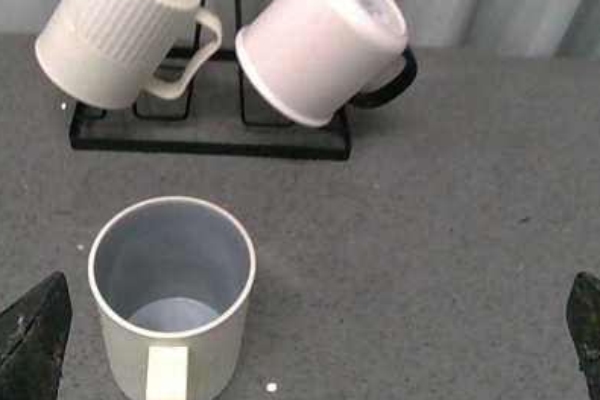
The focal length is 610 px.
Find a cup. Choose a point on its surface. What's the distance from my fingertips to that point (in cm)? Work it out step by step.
Where the fingertips would meet: at (306, 289), depth: about 10.0 cm
Cup: at (172, 260), depth: about 35.9 cm
Forward = object depth - fingertip depth = 35.9 - 10.0 = 25.9 cm
Right of the fingertips: about -5.9 cm
Down from the fingertips: about 4.1 cm
Distance = sqrt(forward^2 + right^2 + down^2) = sqrt(25.9^2 + (-5.9)^2 + 4.1^2) = 26.9 cm
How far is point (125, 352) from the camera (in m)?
0.289
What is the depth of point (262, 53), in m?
0.411
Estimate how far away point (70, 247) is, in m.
0.410
